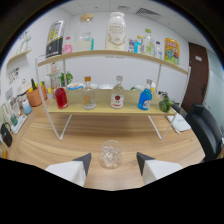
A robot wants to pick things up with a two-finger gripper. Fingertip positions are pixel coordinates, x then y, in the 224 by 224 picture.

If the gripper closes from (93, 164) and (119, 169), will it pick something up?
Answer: No

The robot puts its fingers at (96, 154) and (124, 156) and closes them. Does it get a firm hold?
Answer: Yes

